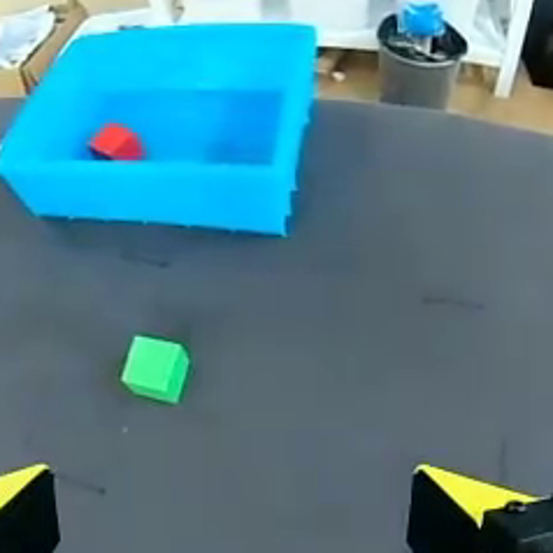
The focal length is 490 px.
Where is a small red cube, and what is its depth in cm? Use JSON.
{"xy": [112, 142], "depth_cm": 36.3}
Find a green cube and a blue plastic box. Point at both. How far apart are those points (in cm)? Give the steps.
Green cube: pixel (154, 375), depth ≈ 27.7 cm
Blue plastic box: pixel (217, 96), depth ≈ 41.3 cm
Difference in the image plane ≈ 22.8 cm
Depth difference = 41.3 − 27.7 = 13.6 cm
Straight-line distance = √(difference in the image plane² + depth difference²) = √(22.8² + 13.6²) = 26.5 cm
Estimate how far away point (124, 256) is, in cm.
35.2
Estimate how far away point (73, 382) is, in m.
0.313
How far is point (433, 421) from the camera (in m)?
0.270
